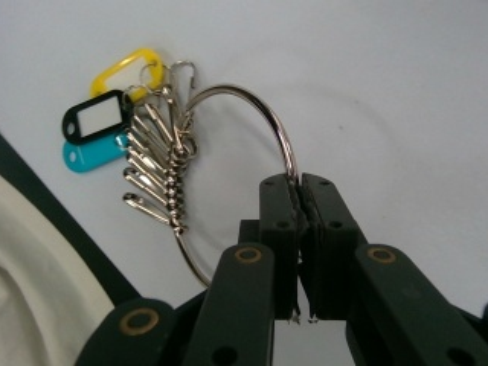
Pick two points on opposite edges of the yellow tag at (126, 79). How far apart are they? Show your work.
Physical span ≈ 2.3 cm
Edges: (116, 62), (139, 98)
Apparent span = √((139 − 116)² + (98 − 62)²) = 43 px
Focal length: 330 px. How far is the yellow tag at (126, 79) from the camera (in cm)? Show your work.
Depth = focal length × physical span / apparent span = 330 × 2.3 / 43 = 17.7 cm
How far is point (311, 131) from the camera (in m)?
0.157
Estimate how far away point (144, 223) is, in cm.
18.2
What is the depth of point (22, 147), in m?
0.195
